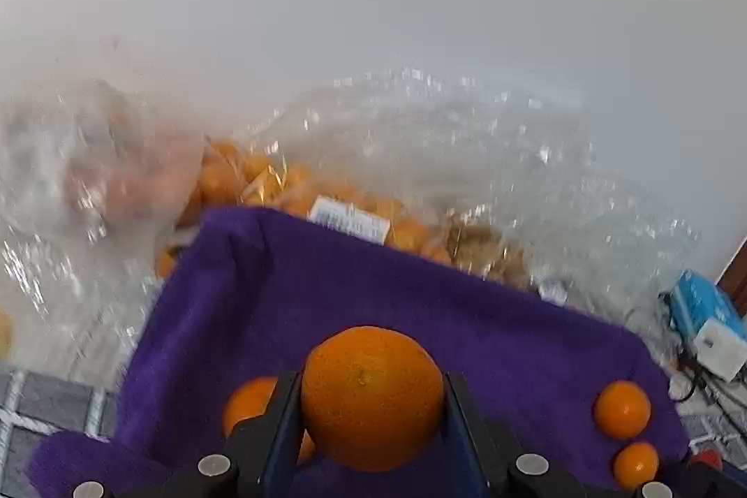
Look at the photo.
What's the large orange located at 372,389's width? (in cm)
3.6 cm
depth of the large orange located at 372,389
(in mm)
100 mm
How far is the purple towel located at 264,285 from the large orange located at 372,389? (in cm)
16.3 cm
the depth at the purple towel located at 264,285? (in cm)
24.9 cm
